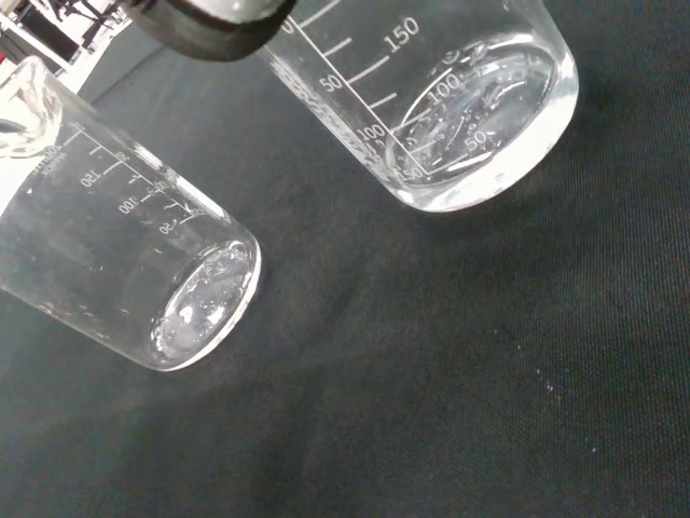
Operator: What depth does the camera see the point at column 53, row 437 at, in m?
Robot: About 0.266 metres.
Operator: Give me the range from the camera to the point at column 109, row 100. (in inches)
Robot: About 21.7 inches.
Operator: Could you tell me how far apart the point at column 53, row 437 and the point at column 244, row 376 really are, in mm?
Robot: About 110 millimetres.
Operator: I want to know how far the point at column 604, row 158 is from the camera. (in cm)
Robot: About 16.1 centimetres.
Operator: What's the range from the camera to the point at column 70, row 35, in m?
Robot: About 4.612 metres.
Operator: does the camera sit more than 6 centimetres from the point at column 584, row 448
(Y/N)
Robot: Y.
